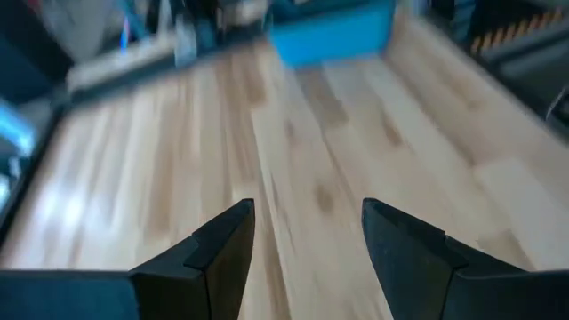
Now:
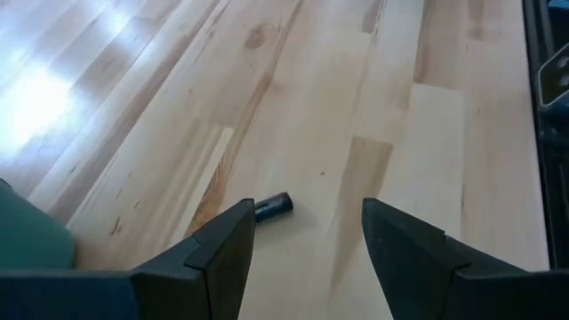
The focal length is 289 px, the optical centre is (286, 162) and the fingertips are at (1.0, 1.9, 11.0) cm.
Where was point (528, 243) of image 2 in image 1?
out of view
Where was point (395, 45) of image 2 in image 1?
[429, 145]
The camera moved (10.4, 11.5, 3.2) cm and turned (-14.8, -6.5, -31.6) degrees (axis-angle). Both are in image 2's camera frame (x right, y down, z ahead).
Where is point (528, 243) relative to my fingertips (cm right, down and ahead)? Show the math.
Same point in image 1: out of view, so can't triangulate
Depth: about 18.6 cm
Right of the camera: about 15.8 cm
Down from the camera: about 5.3 cm
Offset = (right, down, depth) - fingertips = (15.8, 5.3, 18.6) - (1.0, 1.9, 11.0) = (14.8, 3.4, 7.6) cm
If I closed now, would that point be between the fingertips? no
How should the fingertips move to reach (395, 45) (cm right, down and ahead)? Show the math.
Same point in image 1: (429, 145)
Lens distortion: small
Without the rotation = (429, 145) rotated by (14.8, 6.5, 31.6) degrees = (480, 163)
Parallax in y = 163 - 45 = 118 px
Pixels from centre = 163 - 162 = 1 px
Depth = (focal length * move down - pixels from centre * move ahead) / parallax = (289 * 11.5 - 1 * 3.2) / 118 = (3323.5 - 3.2) / 118 = 3320.3 / 118 = 28.1 cm
Right of the camera: about 10.7 cm
Down from the camera: about -11.5 cm
Offset = (right, down, depth) - fingertips = (10.7, -11.5, 28.1) - (1.0, 1.9, 11.0) = (9.7, -13.4, 17.1) cm
If I closed now, would that point be between the fingertips? no
